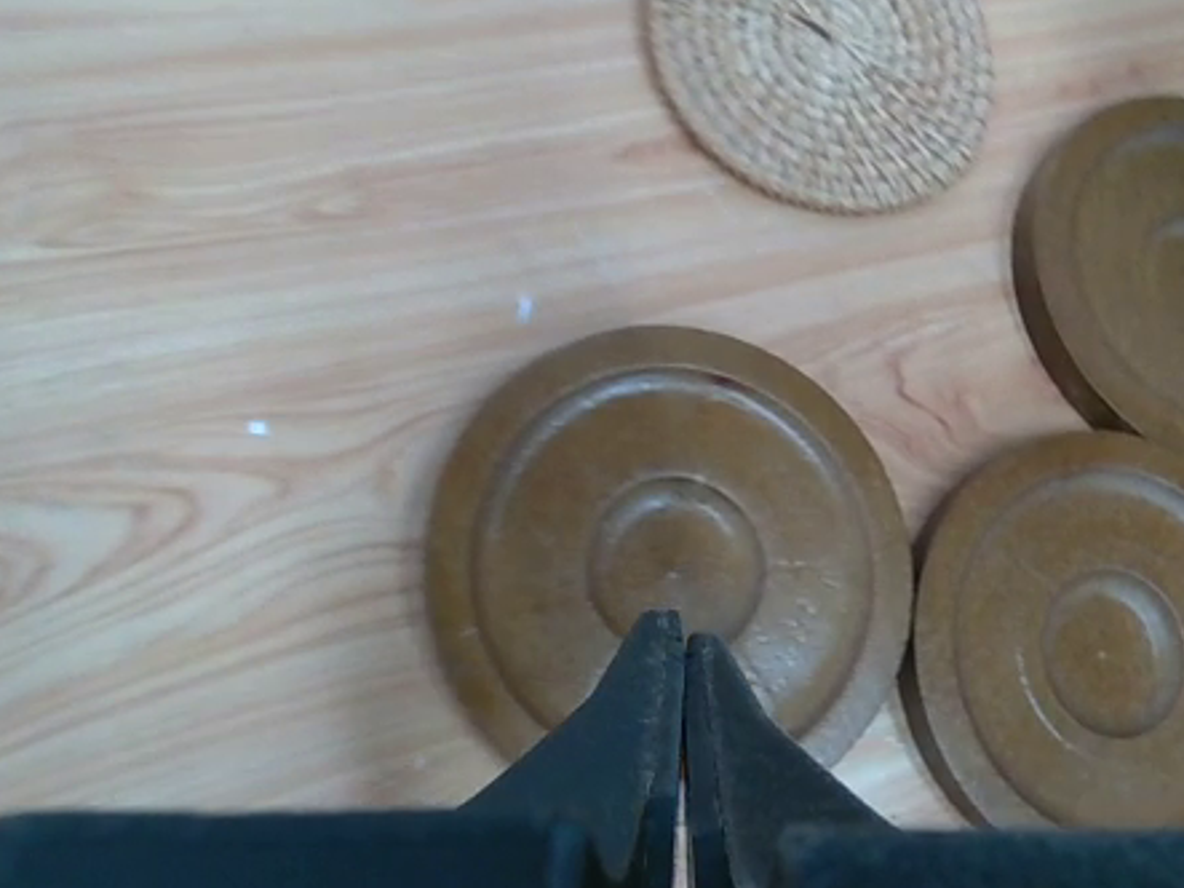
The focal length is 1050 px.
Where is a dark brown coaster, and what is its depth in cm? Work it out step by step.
Position in the image: (656, 466)
Opposite edges: (428, 538), (907, 546)
Size in the image = √((907 − 428)² + (546 − 538)²) = 479 px
Physical size ≈ 10.9 cm
Depth = focal length × physical size ÷ size in the image = 1050 × 10.9 ÷ 479 = 23.9 cm
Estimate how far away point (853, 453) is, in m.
0.245
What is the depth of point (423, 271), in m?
0.237
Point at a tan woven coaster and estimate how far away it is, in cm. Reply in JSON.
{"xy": [816, 30], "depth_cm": 27.9}
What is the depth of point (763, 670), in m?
0.232
